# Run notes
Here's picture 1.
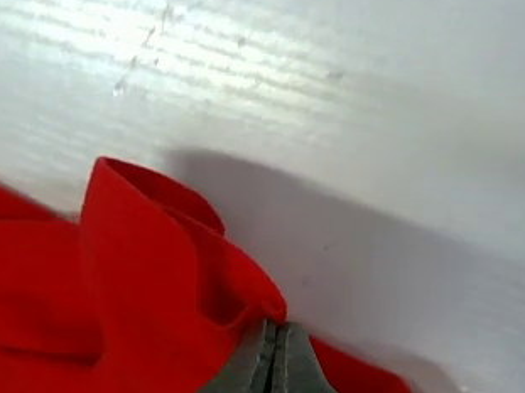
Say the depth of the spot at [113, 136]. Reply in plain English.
I'd say 23.5 cm.
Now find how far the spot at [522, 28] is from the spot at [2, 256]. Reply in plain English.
~19.2 cm
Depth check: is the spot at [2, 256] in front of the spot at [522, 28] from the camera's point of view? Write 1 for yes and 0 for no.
0
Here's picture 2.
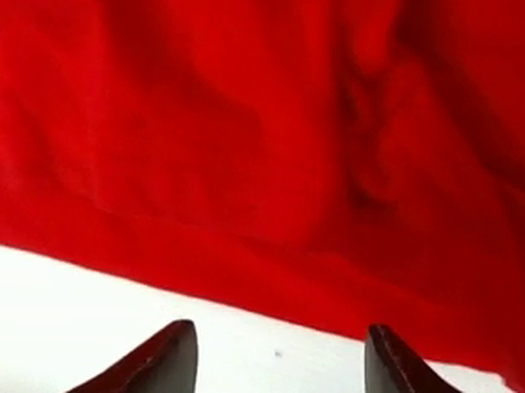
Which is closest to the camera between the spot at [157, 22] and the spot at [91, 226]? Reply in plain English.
That's the spot at [157, 22].
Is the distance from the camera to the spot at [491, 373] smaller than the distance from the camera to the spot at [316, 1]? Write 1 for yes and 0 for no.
0
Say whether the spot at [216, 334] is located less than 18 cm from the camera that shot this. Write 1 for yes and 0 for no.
0
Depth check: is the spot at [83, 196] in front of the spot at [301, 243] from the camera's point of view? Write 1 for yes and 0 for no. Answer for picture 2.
0
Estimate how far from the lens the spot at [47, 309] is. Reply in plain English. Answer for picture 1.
Close to 24.4 cm.
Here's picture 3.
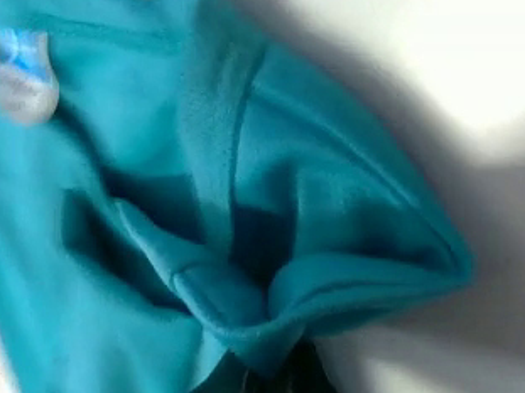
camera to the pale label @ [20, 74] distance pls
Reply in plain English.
Maybe 18.6 cm.
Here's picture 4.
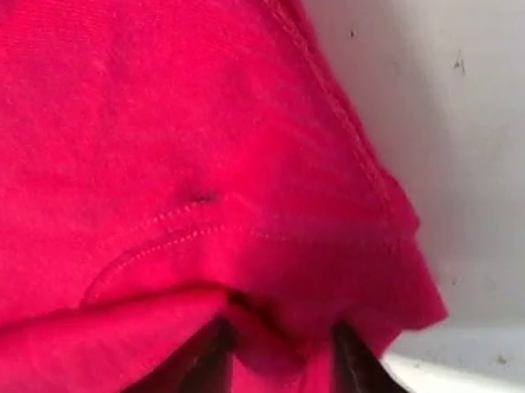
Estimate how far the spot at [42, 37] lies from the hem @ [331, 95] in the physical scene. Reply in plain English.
About 5.3 cm apart.
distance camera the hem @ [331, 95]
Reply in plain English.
It's about 10.6 cm away.
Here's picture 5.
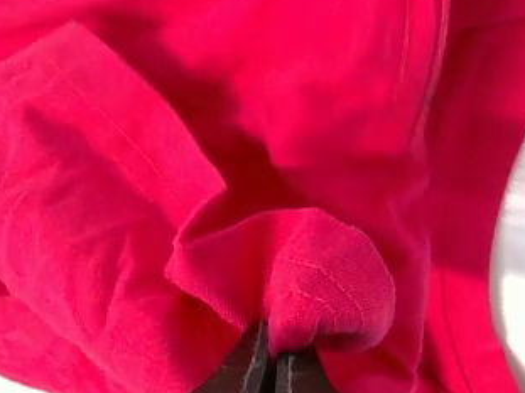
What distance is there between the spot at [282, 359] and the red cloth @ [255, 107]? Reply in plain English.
Roughly 10.7 cm.
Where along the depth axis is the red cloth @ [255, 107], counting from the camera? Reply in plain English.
About 20.7 cm from the camera.
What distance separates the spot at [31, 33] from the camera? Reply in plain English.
Roughly 24.6 cm.
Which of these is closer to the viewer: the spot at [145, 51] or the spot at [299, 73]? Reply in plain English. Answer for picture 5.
It looks like the spot at [299, 73] is nearer.
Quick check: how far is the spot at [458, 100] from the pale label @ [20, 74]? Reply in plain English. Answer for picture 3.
I'd say 12.6 cm.
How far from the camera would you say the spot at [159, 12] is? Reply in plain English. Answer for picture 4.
Somewhere near 10.9 cm.
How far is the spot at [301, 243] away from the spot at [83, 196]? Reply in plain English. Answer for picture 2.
Somewhere around 9.2 cm.
